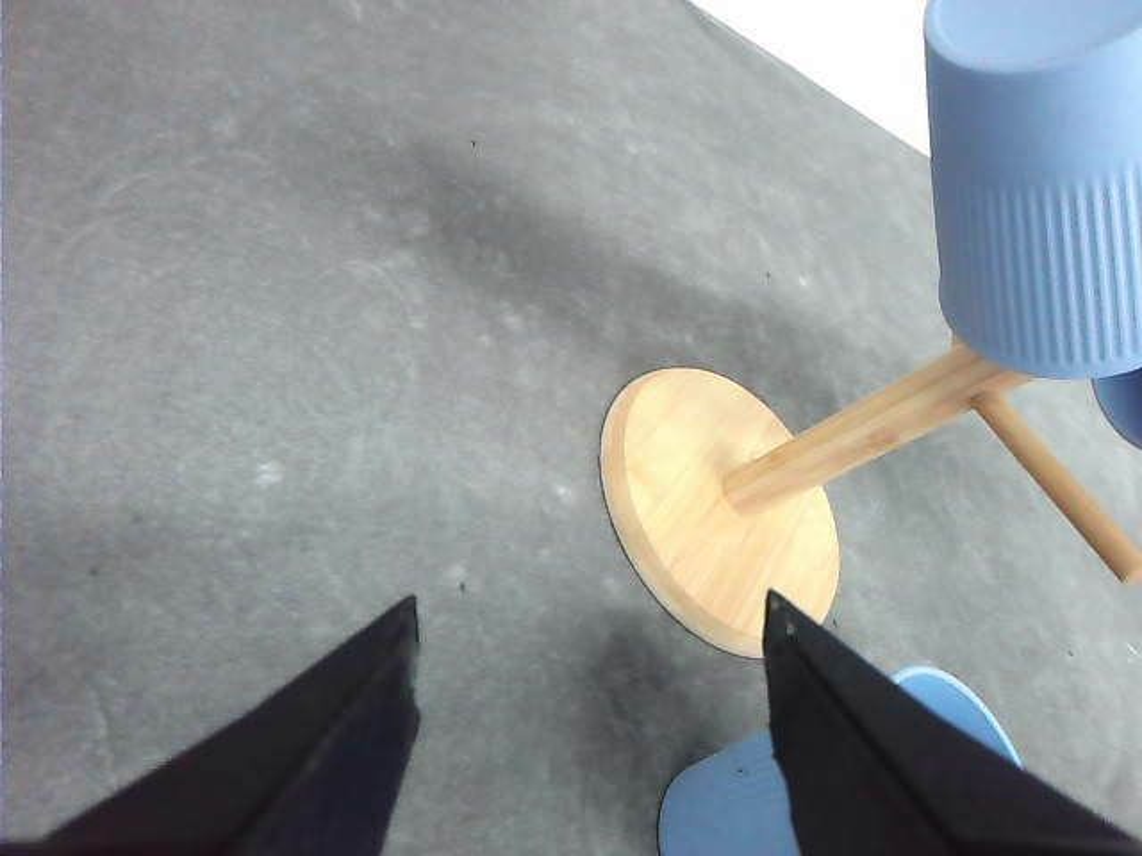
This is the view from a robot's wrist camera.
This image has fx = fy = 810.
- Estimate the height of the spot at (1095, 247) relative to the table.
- Its height is 8.5 in.
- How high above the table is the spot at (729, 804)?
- Its height is 1.7 in.
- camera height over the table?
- It's 10.4 in up.
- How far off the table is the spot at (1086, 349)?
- Its height is 7.7 in.
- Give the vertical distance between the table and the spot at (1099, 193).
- Its height is 8.8 in.
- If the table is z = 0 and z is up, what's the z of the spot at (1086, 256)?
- Its height is 8.4 in.
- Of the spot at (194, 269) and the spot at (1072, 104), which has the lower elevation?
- The spot at (194, 269) is lower.
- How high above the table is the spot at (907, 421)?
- Its height is 4.4 in.
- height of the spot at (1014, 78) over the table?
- Its height is 9.0 in.
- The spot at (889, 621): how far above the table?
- Its height is 0.0 in.
